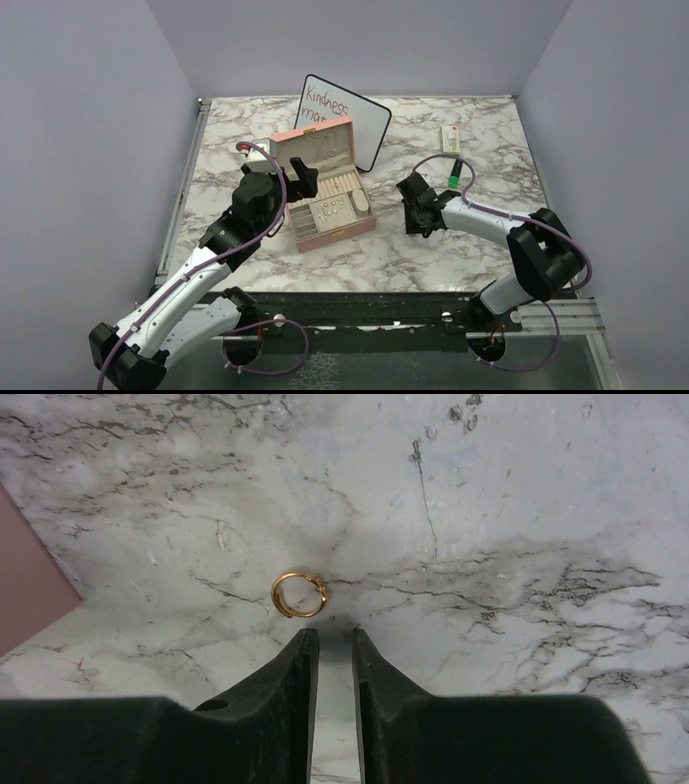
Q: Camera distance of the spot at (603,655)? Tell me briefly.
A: Roughly 154 millimetres.
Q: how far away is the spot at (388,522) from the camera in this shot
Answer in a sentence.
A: Its depth is about 130 millimetres.
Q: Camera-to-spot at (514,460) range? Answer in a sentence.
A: It's roughly 119 millimetres from the lens.
